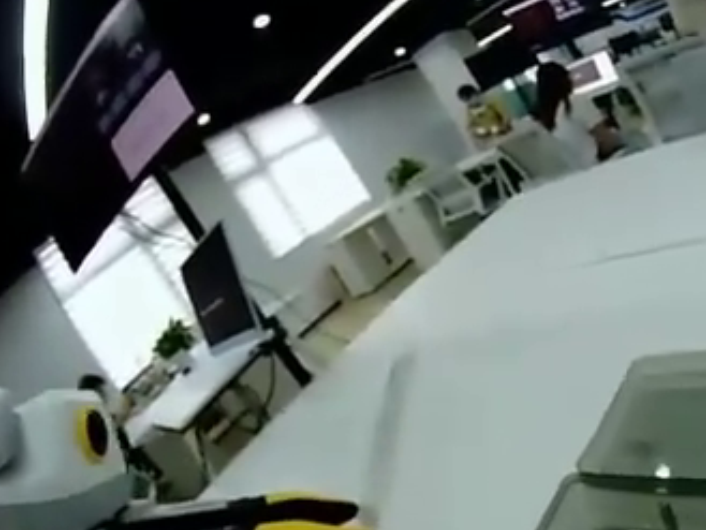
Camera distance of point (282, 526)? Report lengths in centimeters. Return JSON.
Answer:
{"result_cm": 15.1}
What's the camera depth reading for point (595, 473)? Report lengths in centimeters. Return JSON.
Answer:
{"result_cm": 19.5}
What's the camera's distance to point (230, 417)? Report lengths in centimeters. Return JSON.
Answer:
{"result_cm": 327.2}
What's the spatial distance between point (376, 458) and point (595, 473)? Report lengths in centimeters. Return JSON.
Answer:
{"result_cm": 27.3}
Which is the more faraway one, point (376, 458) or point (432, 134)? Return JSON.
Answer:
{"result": "point (432, 134)"}
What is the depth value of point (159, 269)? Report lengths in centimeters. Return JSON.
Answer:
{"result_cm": 451.0}
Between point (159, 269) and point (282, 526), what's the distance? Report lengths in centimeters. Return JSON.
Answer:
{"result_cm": 480.5}
